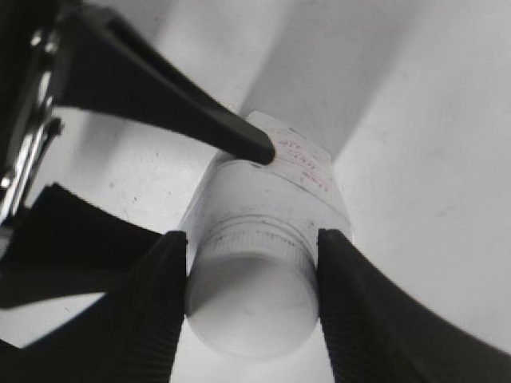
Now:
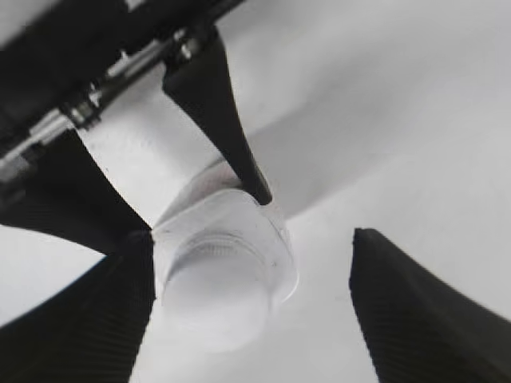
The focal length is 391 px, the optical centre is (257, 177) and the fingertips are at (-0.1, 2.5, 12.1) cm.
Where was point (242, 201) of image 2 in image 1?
[240, 171]
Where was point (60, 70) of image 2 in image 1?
out of view
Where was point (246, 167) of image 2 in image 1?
[222, 135]
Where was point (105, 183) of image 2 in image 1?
[109, 219]
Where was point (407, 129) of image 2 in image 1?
out of view
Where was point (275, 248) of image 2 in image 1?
[301, 206]
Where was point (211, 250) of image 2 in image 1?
[222, 245]
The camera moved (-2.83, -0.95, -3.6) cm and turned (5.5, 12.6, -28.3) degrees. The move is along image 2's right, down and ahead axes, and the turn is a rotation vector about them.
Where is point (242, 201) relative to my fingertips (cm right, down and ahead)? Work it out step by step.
In image 1: (240, 171)
Lens distortion: small
Corrected for the turn = (240, 171) rotated by (-5.5, -12.6, 28.3) degrees = (151, 179)
Shift in x = 151 - 242 = -91 px
Pixels from centre = 151 - 257 = -106 px
Depth = (focal length * move right - pixels from centre * move ahead) / shift = (391 * (-2.83) - (-106) * (-3.6)) / (-91) = (-1106.53 - 381.6) / (-91) = -1488.13 / (-91) = 16.4 cm
Right of the camera = (x - centre x) * depth / focal length = (242 - 257) * 16.4 / 391 = -0.6 cm
Down from the camera = (y - centre y) * depth / focal length = (201 - 177) * 16.4 / 391 = 1.0 cm
Offset = (right, down, depth) - fingertips = (-0.6, 1.0, 16.4) - (-0.1, 2.5, 12.1) = (-0.5, -1.5, 4.3) cm
Between the fingers? no
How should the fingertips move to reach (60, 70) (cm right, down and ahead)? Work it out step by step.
In image 1: out of view, so can't triangulate
Depth by eye: about 10.8 cm
Right of the camera = (x - centre x) * depth / focal length = (60 - 257) * 10.8 / 391 = -5.4 cm
Down from the camera = (y - centre y) * depth / focal length = (70 - 177) * 10.8 / 391 = -3.0 cm
Offset = (right, down, depth) - fingertips = (-5.4, -3.0, 10.8) - (-0.1, 2.5, 12.1) = (-5.3, -5.5, -1.3) cm
Between the fingers? no
